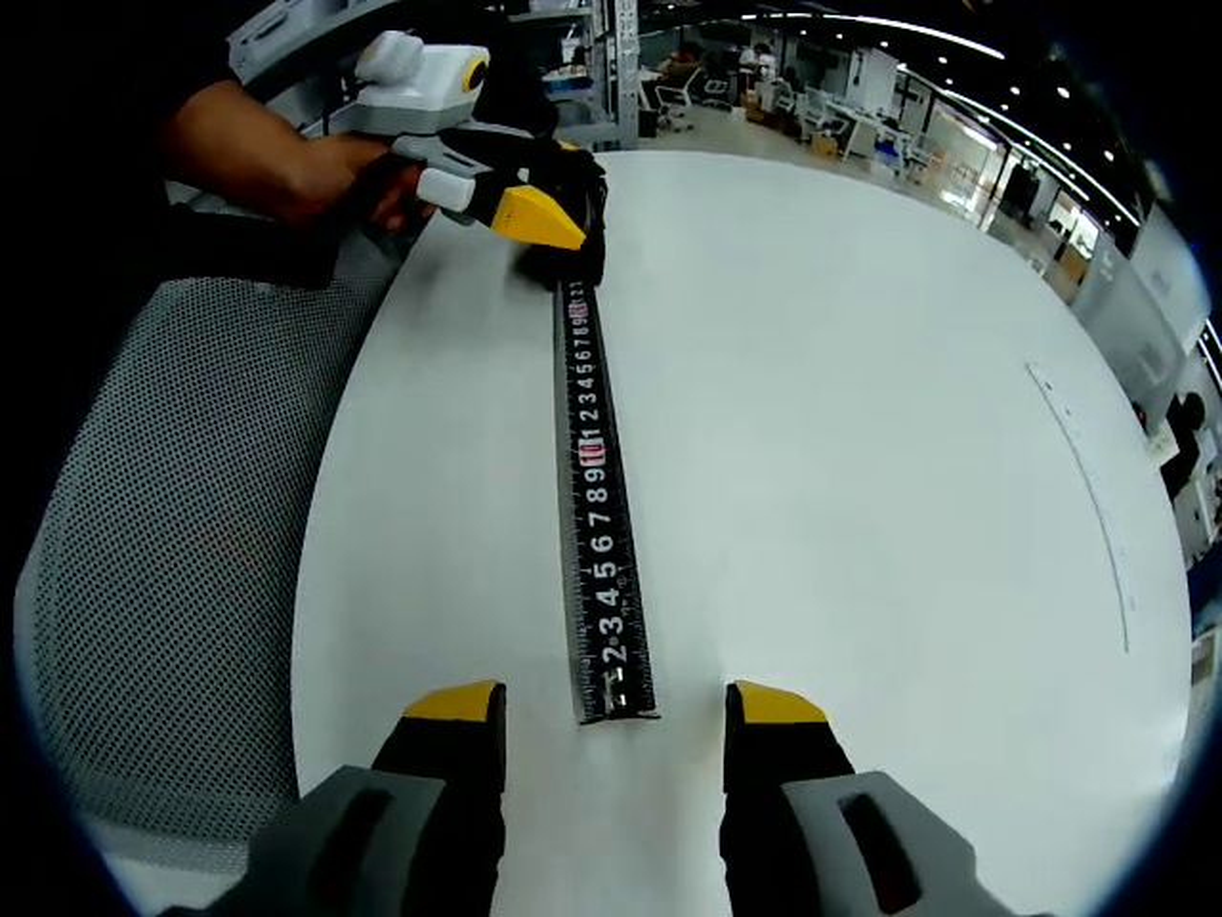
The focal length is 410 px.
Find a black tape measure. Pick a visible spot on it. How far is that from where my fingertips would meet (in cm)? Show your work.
Where the fingertips would meet: pixel (627, 670), depth ≈ 12.5 cm
Black tape measure: pixel (613, 677), depth ≈ 12.3 cm
Forward = object depth - fingertip depth = 12.3 - 12.5 = -0.2 cm
Right of the fingertips ≈ -0.5 cm
Down from the fingertips ≈ 0.1 cm
Total distance = sqrt(forward^2 + right^2 + down^2) = sqrt((-0.2)^2 + (-0.5)^2 + 0.1^2) = 0.5 cm
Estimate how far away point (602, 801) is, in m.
0.11
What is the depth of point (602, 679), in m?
0.12
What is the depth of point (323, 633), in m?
0.14
